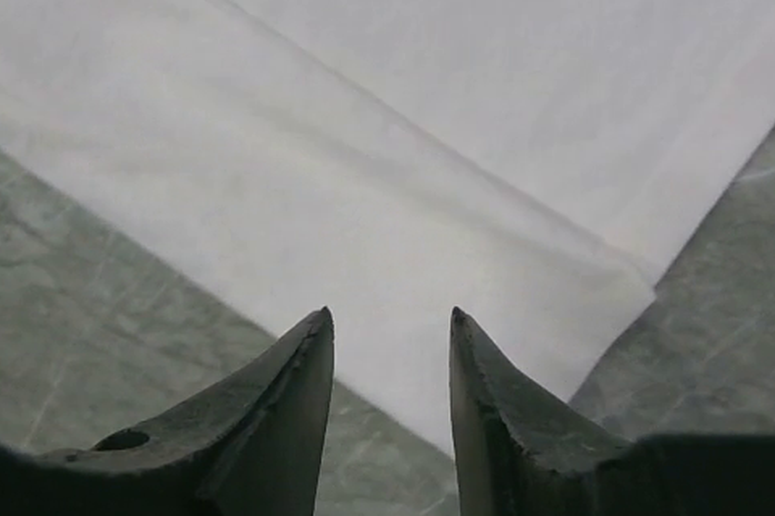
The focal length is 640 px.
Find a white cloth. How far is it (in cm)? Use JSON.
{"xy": [128, 84], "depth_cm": 24.5}
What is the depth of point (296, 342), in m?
0.122
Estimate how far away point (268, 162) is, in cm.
24.5
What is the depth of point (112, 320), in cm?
25.8
